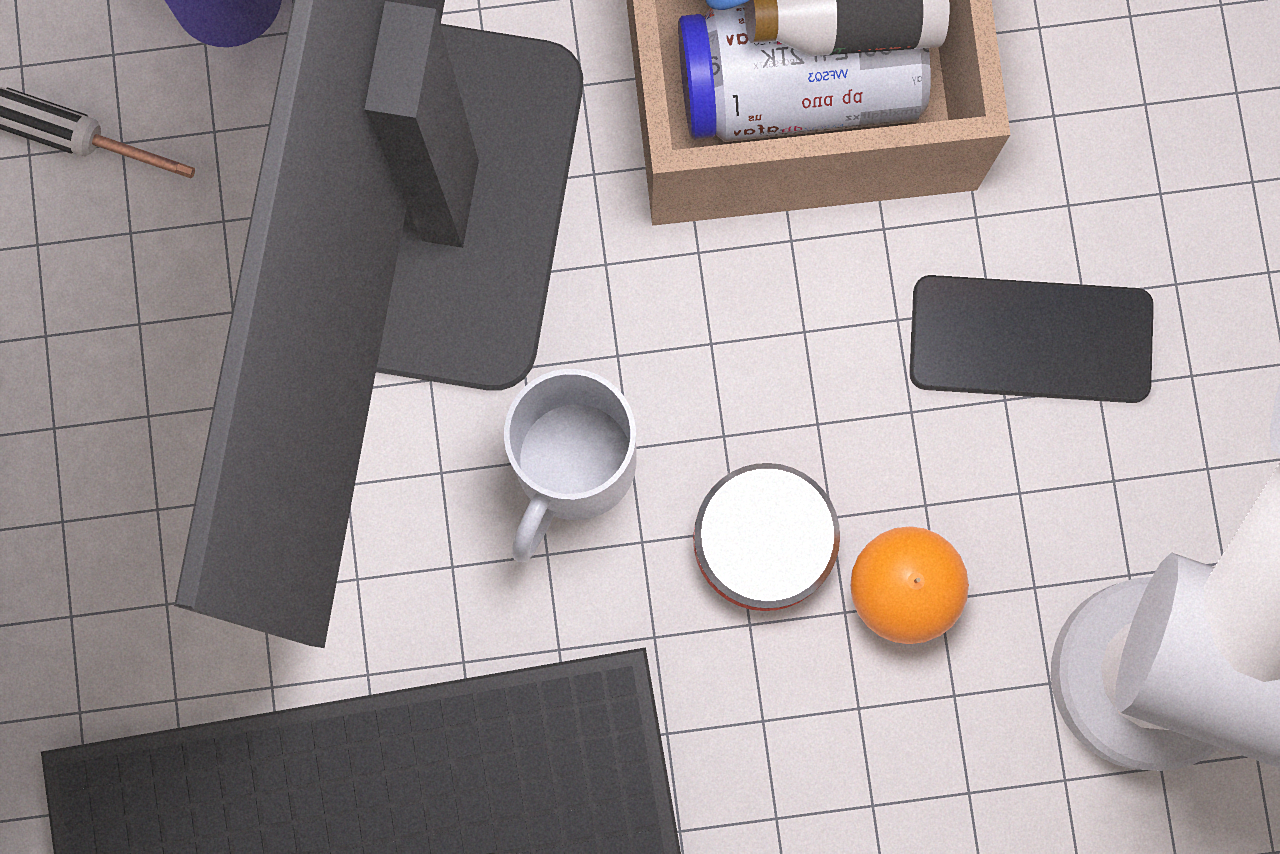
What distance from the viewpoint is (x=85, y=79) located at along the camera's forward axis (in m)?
1.31

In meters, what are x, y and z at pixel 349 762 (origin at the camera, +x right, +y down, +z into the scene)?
(-0.169, 0.195, 1.232)

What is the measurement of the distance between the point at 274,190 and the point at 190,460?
451 millimetres

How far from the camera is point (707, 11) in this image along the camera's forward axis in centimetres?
131.4

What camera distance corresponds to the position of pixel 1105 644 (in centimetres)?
122.4

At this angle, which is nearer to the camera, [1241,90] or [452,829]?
[452,829]

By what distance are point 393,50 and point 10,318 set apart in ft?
1.29

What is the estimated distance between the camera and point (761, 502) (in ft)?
4.06

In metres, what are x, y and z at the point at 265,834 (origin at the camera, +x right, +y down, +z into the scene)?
(-0.217, 0.236, 1.229)

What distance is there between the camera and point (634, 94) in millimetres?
1309

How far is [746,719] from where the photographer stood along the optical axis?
1.25 m

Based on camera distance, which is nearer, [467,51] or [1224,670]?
[1224,670]

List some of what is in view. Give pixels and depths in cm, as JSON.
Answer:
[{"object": "jar", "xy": [789, 83], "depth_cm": 123.0}, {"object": "screwdriver", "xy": [69, 130], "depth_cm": 128.1}]

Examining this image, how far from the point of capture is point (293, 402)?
0.97 meters

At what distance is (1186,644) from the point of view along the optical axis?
1.02m

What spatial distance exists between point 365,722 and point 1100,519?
1.482 ft

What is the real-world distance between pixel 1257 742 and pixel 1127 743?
182mm

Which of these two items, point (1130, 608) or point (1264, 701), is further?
point (1130, 608)
